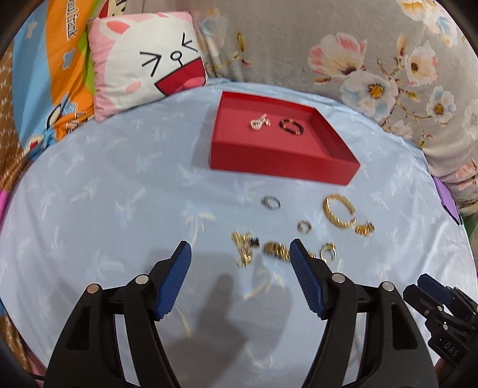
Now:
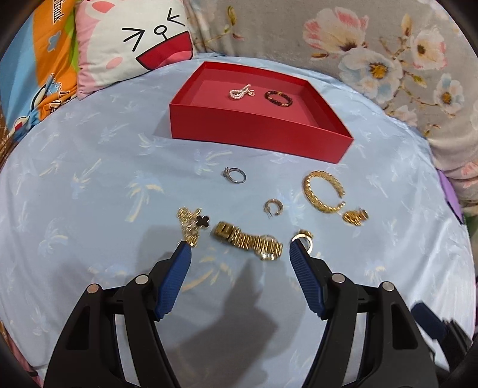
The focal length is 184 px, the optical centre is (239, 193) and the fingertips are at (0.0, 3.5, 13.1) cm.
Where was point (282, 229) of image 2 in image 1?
[313, 244]
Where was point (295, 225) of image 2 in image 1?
[321, 240]
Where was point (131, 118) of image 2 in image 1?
[163, 147]
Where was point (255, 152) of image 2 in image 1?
[282, 181]
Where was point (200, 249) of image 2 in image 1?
[255, 264]
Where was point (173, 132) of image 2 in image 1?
[211, 164]
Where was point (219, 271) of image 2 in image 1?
[272, 281]
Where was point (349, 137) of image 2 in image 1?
[356, 163]
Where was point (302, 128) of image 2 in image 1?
[320, 160]
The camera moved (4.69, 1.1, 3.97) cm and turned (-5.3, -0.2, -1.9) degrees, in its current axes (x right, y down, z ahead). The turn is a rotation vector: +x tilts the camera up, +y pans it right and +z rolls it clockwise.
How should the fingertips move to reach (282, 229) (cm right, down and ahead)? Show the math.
Same point in image 1: (313, 244)
Lens distortion: too large to triangulate
Depth by eye ≈ 16.8 cm
Right of the camera ≈ 4.1 cm
Down from the camera ≈ 3.4 cm
From the fingertips = (right, down, depth) - fingertips = (4.1, 3.4, 16.8) - (0.0, 3.5, 13.1) = (4.1, -0.1, 3.7) cm
Between the fingers? no
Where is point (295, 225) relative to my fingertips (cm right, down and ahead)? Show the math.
Same point in image 1: (321, 240)
Lens distortion: too large to triangulate
Depth by eye ≈ 17.3 cm
Right of the camera ≈ 5.5 cm
Down from the camera ≈ 3.1 cm
From the fingertips = (right, down, depth) - fingertips = (5.5, 3.1, 17.3) - (0.0, 3.5, 13.1) = (5.5, -0.4, 4.2) cm
Between the fingers? no
